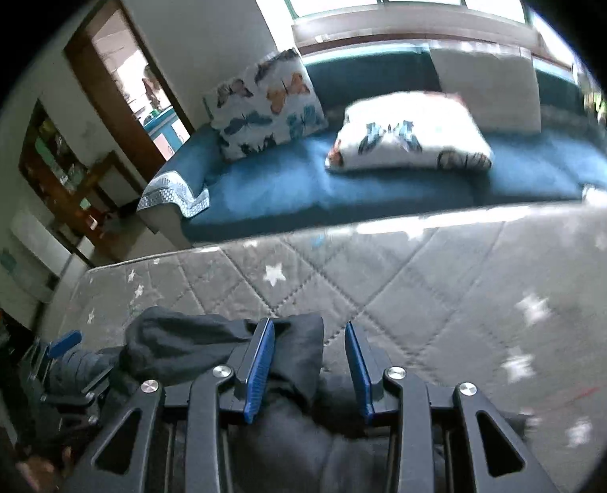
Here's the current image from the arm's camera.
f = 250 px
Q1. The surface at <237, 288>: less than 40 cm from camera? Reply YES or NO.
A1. YES.

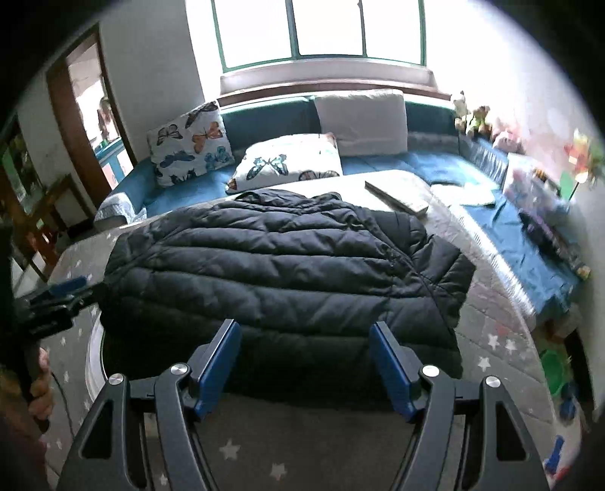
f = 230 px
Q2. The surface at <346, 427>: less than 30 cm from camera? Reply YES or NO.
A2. YES.

